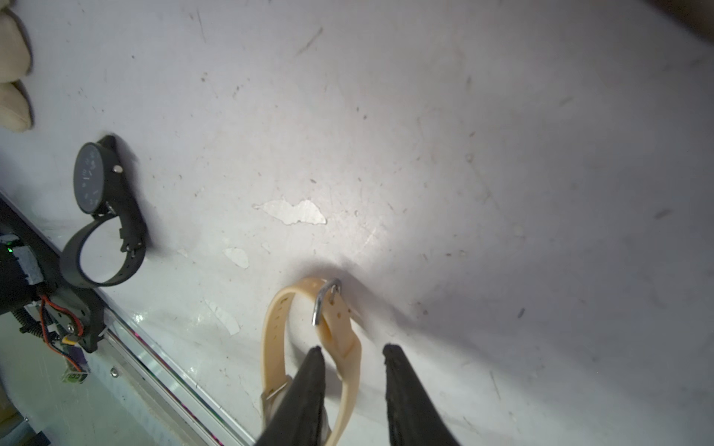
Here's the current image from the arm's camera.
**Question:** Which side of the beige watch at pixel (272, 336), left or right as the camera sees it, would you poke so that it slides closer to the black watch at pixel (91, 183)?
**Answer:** right

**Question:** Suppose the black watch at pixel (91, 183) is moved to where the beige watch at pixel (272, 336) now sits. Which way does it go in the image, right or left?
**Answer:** right

